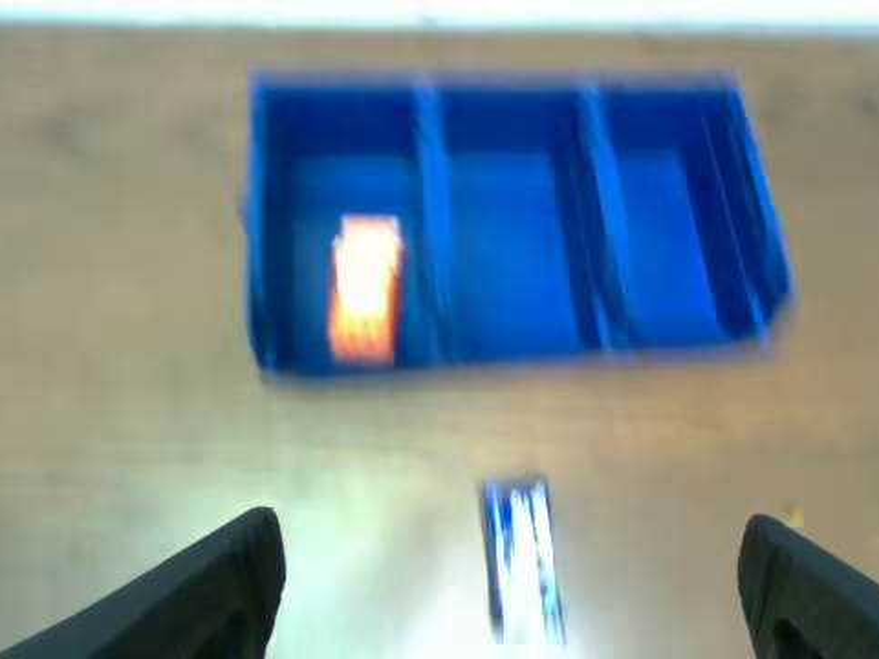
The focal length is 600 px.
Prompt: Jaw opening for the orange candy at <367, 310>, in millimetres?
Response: Around 38 mm across.

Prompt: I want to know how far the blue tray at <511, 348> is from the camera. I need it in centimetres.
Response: Close to 38.5 cm.

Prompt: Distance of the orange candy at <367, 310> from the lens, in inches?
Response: Somewhere near 13.4 in.

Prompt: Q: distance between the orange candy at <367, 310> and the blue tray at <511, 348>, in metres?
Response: About 0.098 m apart.

